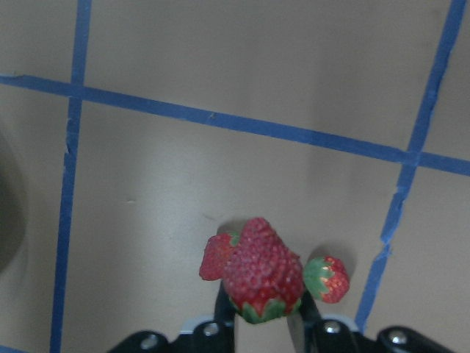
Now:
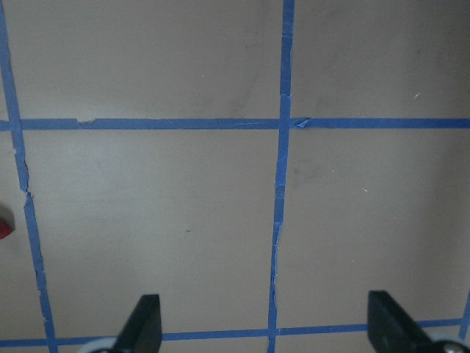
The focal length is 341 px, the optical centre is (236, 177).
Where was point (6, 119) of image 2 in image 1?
[405, 148]
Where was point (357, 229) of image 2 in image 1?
out of view
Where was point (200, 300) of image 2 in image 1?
out of view
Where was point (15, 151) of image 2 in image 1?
[396, 190]
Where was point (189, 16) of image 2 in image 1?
out of view
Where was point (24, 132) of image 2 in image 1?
[419, 169]
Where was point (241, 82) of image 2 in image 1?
out of view
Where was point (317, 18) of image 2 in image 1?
out of view
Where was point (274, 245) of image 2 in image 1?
out of view
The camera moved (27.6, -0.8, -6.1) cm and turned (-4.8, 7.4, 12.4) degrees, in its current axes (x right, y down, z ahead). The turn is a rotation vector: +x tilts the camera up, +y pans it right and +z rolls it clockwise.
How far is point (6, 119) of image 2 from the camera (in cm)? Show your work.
Same point in image 1: (405, 148)
Lens distortion: small
With the camera's turn undone = (405, 148) rotated by (4.8, -7.4, -12.4) degrees = (343, 92)
Parallax in x = 343 - 6 = 337 px
Pixels from centre = 343 - 236 = 107 px
Depth = (focal length × move right - pixels from centre × move ahead) / parallax = (341 × 27.6 - 107 × (-6.1)) / 337 = (9411.6 - (-652.7)) / 337 = 10064.3 / 337 = 29.9 cm
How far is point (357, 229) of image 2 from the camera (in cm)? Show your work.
Same point in image 1: out of view, so can't triangulate
Depth by eye ≈ 35.8 cm
